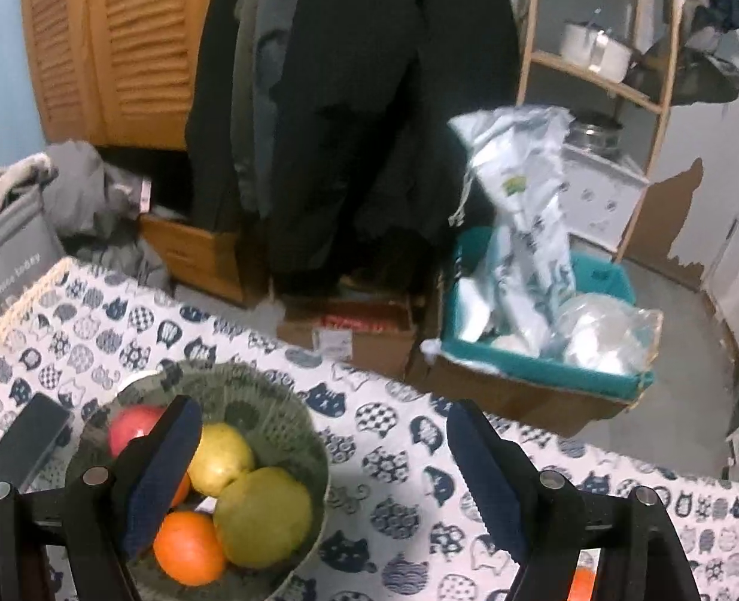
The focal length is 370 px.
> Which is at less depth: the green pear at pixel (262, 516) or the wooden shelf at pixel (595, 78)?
The green pear.
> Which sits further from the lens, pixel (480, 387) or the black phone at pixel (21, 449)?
Pixel (480, 387).
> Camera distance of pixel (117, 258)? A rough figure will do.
Around 75 centimeters.
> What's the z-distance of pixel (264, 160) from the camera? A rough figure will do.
Around 50 centimeters.
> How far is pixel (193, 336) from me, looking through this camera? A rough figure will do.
Around 38 centimeters.
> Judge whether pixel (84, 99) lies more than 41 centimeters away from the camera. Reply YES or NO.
YES.
